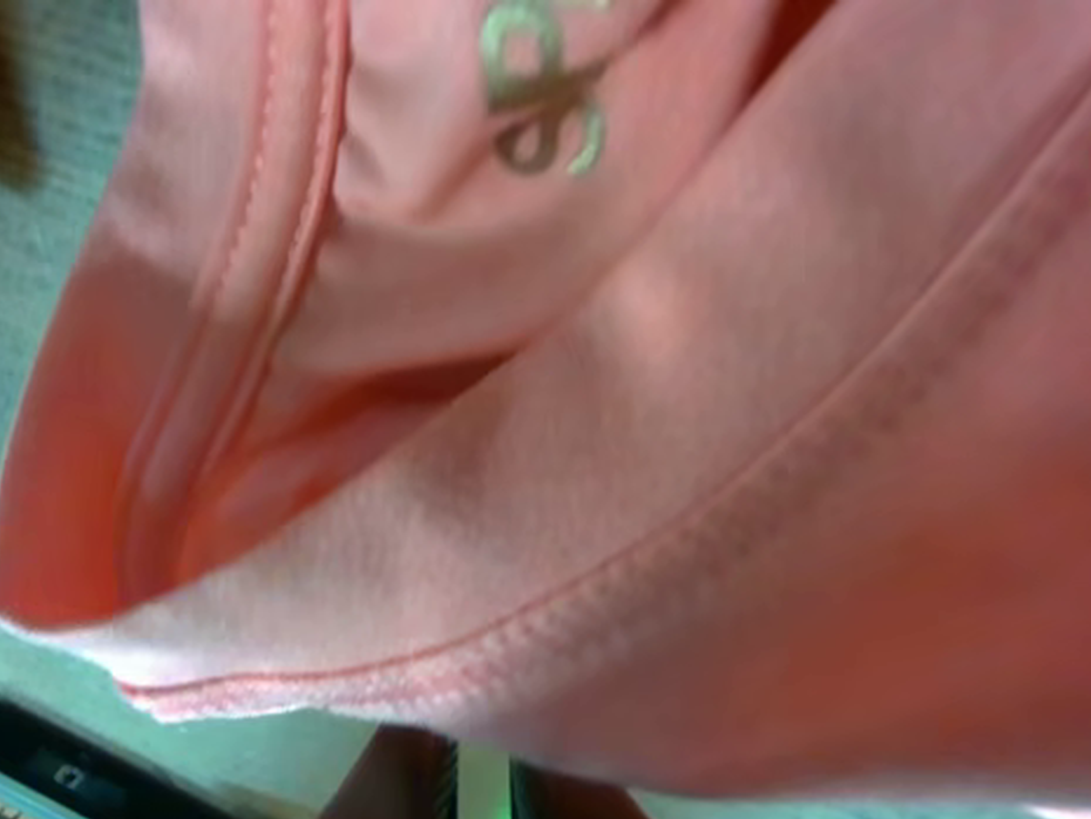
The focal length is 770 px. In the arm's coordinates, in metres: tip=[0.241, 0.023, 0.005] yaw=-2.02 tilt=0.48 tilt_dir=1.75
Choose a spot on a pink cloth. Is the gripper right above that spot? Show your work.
Pink cloth: pixel (632, 414)
Going straight down, the gripper lands at: (528, 594)
Offset right in the picture ≈ 0.012 m
Offset up in the picture ≈ 0.045 m
Picture right, in the arm's axes = (cos(yaw), sin(yaw)) = (cos(-2.02), sin(-2.02)) = (-0.434, -0.901)
Picture up, in the arm's axes = (-sin(yaw), cos(yaw)) = (0.901, -0.434)
Move = offset right × picture right + offset up × picture up = 0.012 × (-0.434, -0.901) + 0.045 × (0.901, -0.434) = (0.035, -0.030) m
Target = tip + move = (0.241, 0.023) + (0.035, -0.030) = (0.276, -0.007) m
Distance to move = √(0.035² + (-0.030)²) = 0.046 m
Lined up (within 0.02 m)? 0.046 ≥ 0.02, so no
